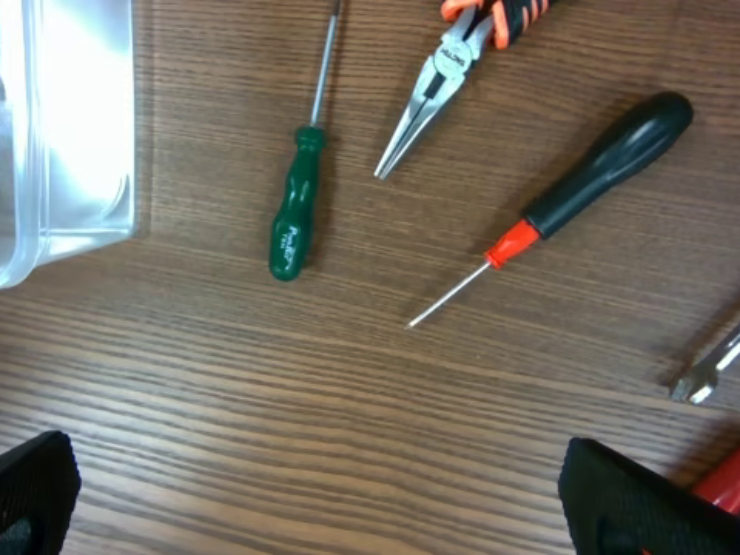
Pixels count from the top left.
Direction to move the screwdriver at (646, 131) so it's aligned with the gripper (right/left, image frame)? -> left
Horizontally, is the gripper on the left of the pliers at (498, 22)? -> yes
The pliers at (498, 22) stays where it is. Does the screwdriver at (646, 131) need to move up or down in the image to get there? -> up
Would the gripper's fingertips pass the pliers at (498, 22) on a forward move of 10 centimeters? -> no
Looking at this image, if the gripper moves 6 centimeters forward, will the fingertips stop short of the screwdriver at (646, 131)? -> yes
